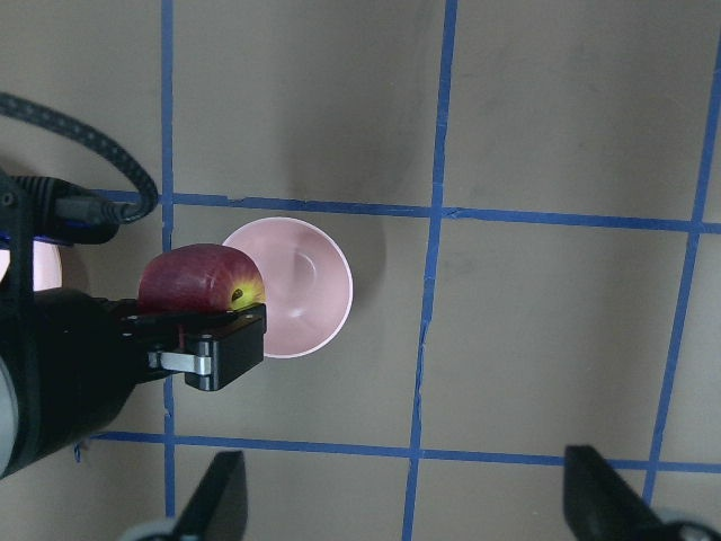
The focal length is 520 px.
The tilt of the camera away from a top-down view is 10°.
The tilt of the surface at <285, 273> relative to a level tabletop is 0°.
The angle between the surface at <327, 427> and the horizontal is 0°.
